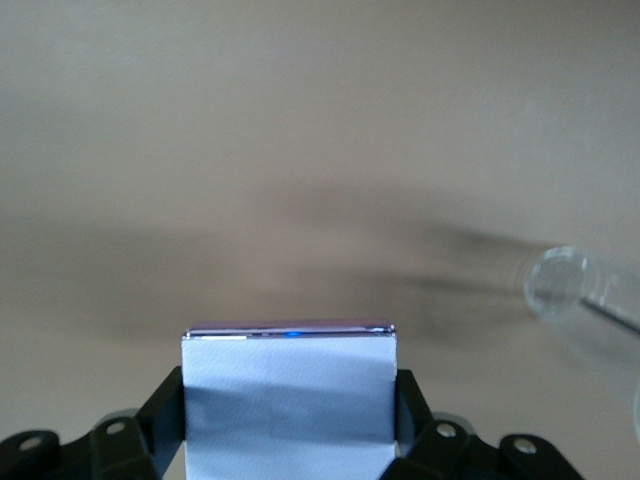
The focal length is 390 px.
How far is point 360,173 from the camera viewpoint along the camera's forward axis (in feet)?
0.94

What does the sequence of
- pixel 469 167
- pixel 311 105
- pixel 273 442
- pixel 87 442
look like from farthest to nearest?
1. pixel 469 167
2. pixel 311 105
3. pixel 273 442
4. pixel 87 442

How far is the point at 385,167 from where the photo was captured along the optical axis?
285mm

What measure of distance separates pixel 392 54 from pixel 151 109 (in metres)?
0.17

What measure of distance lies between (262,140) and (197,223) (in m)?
0.08

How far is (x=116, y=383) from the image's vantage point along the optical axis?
31.9 centimetres

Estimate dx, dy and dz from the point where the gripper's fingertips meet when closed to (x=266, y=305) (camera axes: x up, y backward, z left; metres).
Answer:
(0.009, -0.145, 0.034)

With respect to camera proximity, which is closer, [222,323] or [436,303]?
[222,323]

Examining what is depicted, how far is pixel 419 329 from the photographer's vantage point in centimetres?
32.6

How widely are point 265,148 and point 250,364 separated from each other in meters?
0.18

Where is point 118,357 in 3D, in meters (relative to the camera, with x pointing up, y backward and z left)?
(-0.094, -0.312, 0.166)

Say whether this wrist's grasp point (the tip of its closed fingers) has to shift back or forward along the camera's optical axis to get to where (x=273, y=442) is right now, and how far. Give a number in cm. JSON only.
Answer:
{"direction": "back", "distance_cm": 2.4}

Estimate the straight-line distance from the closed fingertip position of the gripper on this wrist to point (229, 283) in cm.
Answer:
15.3

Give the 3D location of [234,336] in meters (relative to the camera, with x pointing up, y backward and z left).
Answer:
(-0.034, -0.137, 0.031)

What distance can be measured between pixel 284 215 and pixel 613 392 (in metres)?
0.35

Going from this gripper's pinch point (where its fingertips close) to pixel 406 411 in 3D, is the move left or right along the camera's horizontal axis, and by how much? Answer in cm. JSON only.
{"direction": "right", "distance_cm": 3.8}

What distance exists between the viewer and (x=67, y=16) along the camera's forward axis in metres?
0.24

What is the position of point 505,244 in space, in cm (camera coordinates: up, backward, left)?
(-0.2, -31.0, -14.7)

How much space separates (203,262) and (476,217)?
0.21m

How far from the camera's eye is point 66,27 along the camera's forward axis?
24.4cm

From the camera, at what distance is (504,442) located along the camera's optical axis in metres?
0.10

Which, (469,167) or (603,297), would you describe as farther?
(603,297)

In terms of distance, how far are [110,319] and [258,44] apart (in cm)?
23.4

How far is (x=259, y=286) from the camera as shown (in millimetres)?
304

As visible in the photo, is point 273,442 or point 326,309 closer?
point 273,442

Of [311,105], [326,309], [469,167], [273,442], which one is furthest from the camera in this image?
[326,309]

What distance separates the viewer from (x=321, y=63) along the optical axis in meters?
0.26
